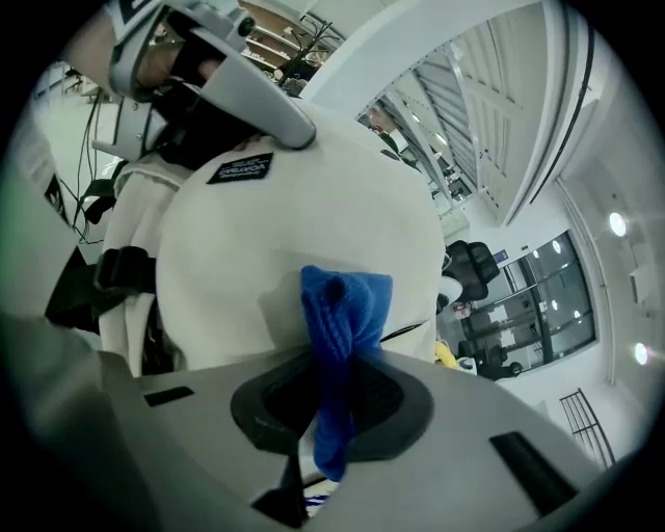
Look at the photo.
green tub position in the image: Not found
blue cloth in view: Yes
